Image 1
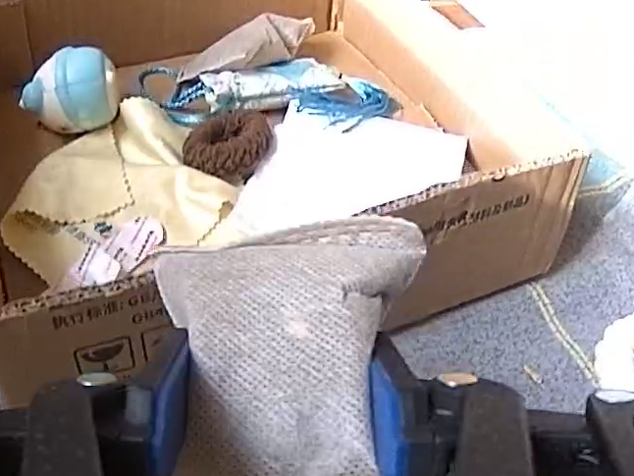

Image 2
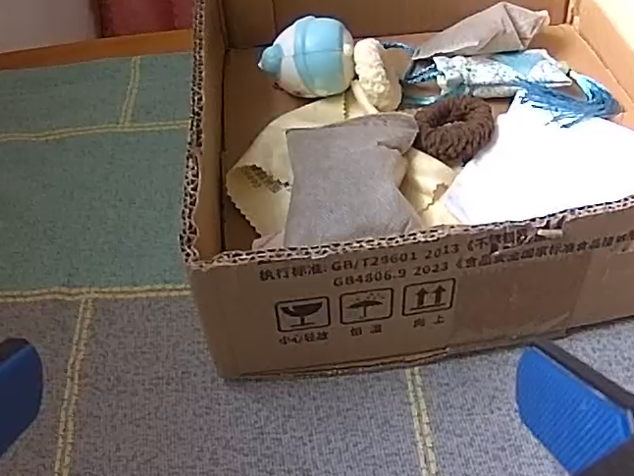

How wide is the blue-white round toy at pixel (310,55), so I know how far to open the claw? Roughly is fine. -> Approx. 5 centimeters.
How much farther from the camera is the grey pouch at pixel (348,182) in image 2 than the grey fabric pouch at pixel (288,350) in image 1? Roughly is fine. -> 20 centimeters.
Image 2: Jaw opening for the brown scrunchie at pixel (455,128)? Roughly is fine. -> Approx. 4 centimeters.
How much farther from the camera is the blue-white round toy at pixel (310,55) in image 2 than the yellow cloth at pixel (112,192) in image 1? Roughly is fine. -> 6 centimeters.
